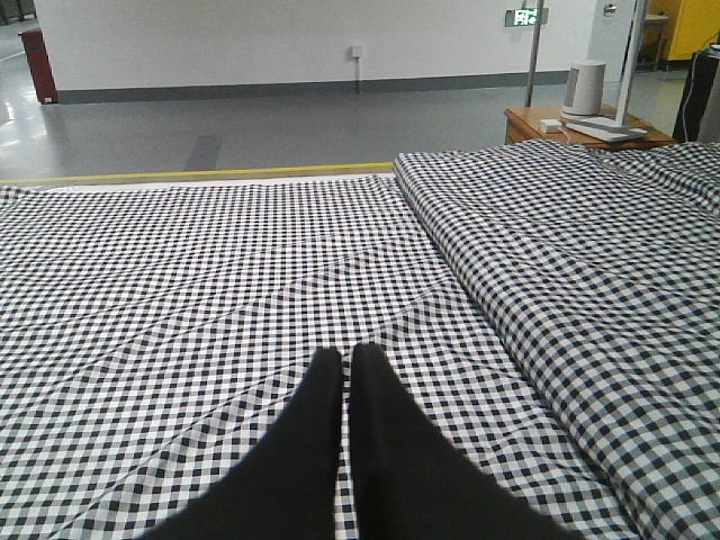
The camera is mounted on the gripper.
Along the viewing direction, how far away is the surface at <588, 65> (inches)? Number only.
74.8
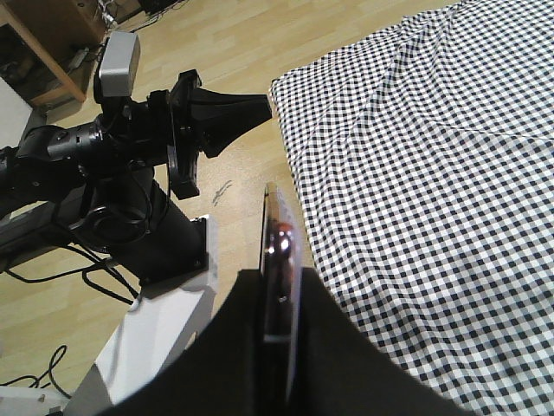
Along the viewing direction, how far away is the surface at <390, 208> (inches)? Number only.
32.9
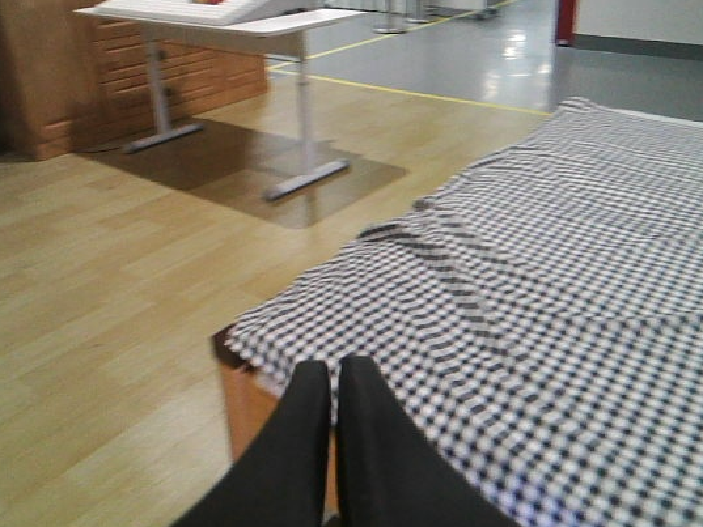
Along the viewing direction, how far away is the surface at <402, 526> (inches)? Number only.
2.7
